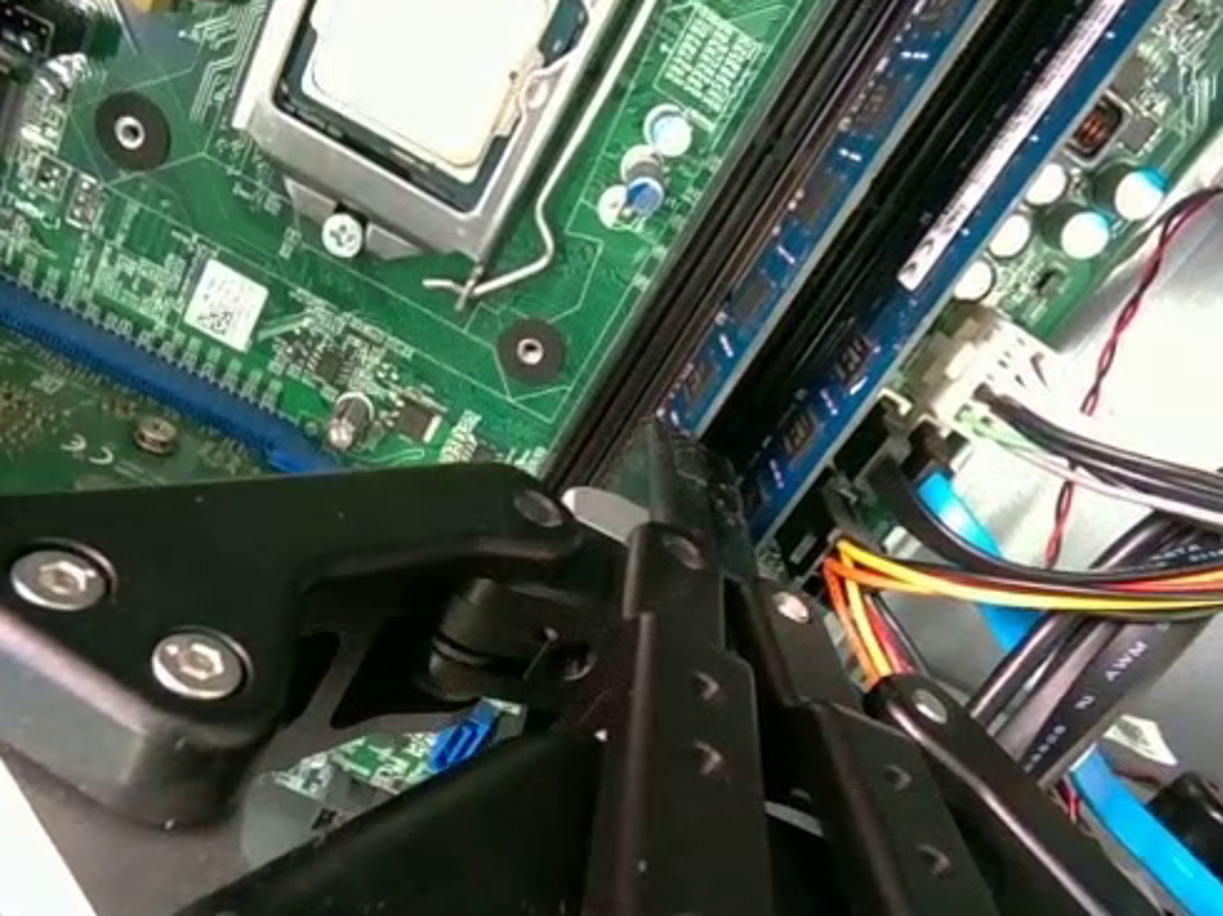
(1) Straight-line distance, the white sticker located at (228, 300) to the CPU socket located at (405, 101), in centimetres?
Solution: Roughly 4.9 centimetres.
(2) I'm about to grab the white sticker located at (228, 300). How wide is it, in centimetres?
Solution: I'd put it at 1.2 centimetres.
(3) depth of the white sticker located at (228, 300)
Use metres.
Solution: Looks like 0.175 metres.
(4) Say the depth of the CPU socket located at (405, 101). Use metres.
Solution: That's 0.154 metres.
